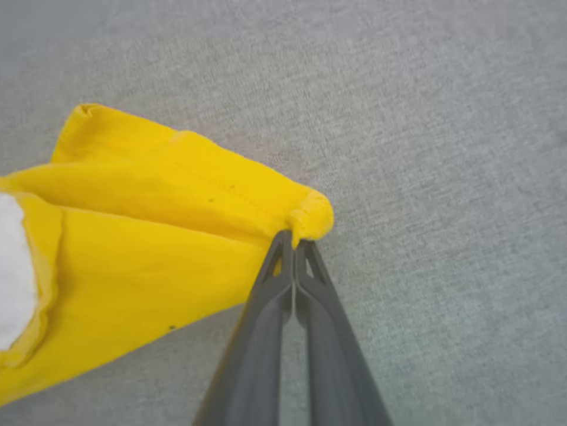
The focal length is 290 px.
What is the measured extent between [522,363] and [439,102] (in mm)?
104

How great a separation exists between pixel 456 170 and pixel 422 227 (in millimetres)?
27

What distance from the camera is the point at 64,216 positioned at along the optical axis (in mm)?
110

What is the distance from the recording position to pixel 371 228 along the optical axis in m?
0.114

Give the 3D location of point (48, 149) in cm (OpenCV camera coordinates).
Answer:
(-11.2, -3.0, 13.7)

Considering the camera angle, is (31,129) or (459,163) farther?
(31,129)

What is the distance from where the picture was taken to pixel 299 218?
0.102 metres

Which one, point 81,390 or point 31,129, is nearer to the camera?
point 81,390

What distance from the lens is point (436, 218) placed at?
113 mm

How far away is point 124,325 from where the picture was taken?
4.44 inches

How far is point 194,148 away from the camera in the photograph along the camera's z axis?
0.116 m

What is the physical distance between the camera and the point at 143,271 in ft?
0.358

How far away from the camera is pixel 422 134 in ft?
0.389

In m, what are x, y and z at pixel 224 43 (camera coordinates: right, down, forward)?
(-0.028, -0.080, 0.136)

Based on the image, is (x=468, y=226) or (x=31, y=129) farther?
(x=31, y=129)

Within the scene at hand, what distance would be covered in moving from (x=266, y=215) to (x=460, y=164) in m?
0.079

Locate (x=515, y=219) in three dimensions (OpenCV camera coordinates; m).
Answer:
(0.089, 0.003, 0.110)

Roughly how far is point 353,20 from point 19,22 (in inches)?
7.50

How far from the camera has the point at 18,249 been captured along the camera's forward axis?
4.16 inches

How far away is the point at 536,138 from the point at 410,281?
7.7 centimetres

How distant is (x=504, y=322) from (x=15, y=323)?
0.182 metres
